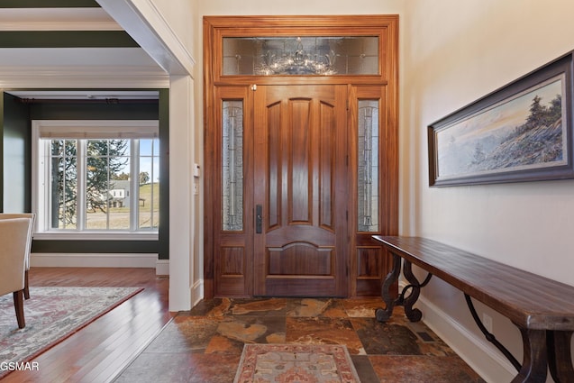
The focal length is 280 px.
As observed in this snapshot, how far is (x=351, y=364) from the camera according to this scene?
1.92m

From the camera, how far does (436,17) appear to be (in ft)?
7.93

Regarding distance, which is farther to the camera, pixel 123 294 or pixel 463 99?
pixel 123 294

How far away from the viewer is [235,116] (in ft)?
10.3

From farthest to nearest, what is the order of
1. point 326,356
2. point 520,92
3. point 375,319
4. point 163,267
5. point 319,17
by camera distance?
point 163,267, point 319,17, point 375,319, point 326,356, point 520,92

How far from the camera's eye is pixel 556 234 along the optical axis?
1.33m

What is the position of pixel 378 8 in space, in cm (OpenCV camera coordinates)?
(103, -204, 310)

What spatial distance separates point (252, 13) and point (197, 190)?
208 centimetres

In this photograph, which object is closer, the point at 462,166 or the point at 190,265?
the point at 462,166

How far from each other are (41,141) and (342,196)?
519 centimetres

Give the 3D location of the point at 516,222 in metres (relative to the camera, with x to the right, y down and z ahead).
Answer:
(1.28, 0.17, 1.55)

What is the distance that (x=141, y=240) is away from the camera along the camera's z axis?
15.1ft

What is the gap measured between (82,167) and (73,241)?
1.26m

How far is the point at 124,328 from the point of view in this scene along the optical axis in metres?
2.48

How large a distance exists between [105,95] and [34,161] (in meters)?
1.75

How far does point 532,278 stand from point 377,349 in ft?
3.96

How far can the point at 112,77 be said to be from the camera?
4132mm

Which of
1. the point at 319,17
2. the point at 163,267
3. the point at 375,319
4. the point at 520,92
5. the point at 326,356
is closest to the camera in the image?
the point at 520,92

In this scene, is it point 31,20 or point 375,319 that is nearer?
point 375,319

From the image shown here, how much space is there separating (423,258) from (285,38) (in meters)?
2.71

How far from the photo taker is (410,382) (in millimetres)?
1748

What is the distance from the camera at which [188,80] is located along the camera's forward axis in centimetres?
285

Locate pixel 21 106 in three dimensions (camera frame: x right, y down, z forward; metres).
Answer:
(-4.40, -1.40, 4.58)
